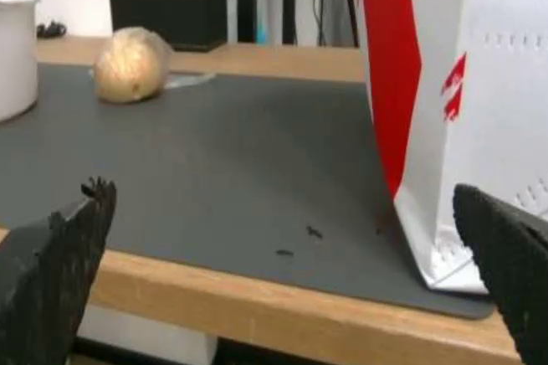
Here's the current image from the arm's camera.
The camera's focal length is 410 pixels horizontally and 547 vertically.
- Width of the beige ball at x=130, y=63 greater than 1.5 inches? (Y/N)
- Y
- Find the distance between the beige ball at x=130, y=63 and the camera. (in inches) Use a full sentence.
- From the lens, the beige ball at x=130, y=63 is about 19.0 inches away.
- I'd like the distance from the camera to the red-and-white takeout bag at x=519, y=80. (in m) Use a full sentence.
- Looking through the camera, the red-and-white takeout bag at x=519, y=80 is about 0.192 meters away.
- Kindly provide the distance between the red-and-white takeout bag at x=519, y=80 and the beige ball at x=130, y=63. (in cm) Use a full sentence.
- Measured point to point, the red-and-white takeout bag at x=519, y=80 and the beige ball at x=130, y=63 are 40.7 centimeters apart.
